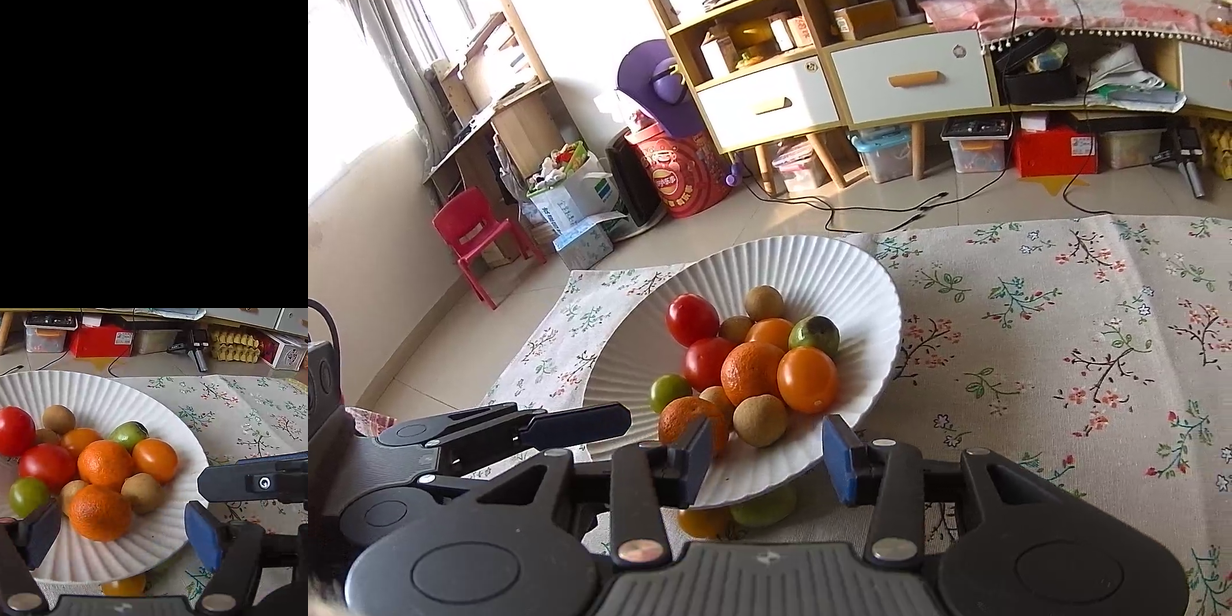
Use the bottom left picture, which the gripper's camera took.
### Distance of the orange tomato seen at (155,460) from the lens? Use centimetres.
Maybe 22.8 cm.

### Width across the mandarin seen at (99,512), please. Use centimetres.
I'd say 3.8 cm.

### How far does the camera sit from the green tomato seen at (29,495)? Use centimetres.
That's 19.4 cm.

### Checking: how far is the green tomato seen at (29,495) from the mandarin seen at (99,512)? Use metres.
Best guess: 0.047 m.

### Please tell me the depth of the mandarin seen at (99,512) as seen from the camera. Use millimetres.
The mandarin seen at (99,512) sits about 179 mm away.

